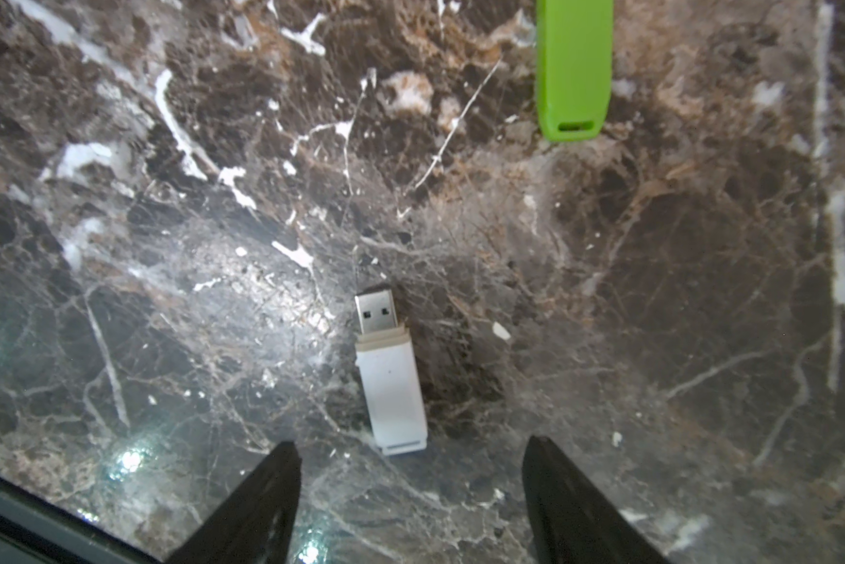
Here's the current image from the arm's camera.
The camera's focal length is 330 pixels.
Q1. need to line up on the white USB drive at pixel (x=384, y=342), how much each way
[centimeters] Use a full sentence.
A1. In the wrist camera view, aligning the jaws with the white USB drive at pixel (x=384, y=342) takes a move of 1.0 cm left and 2.2 cm up.

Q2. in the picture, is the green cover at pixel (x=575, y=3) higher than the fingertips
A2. Yes.

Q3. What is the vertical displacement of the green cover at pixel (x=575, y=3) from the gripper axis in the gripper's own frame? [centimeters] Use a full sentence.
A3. The up/down offset of the green cover at pixel (x=575, y=3) from the tool axis, in the tool frame, is 10.9 cm up.

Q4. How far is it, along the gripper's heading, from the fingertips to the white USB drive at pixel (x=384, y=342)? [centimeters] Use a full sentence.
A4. The forward offset of the white USB drive at pixel (x=384, y=342) from the gripper's fingertips along the gripper's axis is 2.1 cm.

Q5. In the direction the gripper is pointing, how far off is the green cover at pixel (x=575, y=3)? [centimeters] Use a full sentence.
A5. Counting only the direction the gripper points, the green cover at pixel (x=575, y=3) is ahead of the jaw tips by 4.8 cm.

